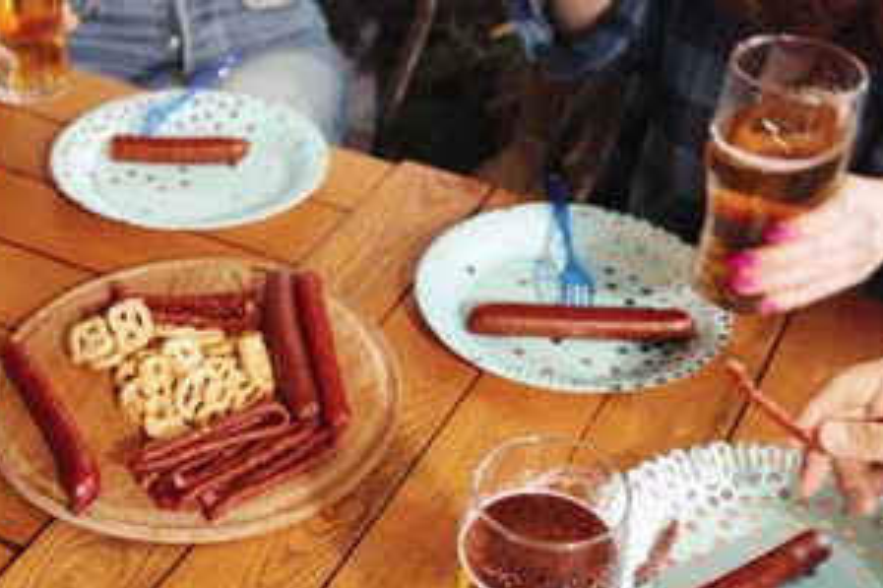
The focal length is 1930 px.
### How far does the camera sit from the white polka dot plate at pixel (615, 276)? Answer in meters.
The depth is 1.35 m.

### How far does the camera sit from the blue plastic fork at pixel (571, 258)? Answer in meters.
The depth is 1.37 m.

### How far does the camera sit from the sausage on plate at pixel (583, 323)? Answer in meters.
The depth is 1.29 m.

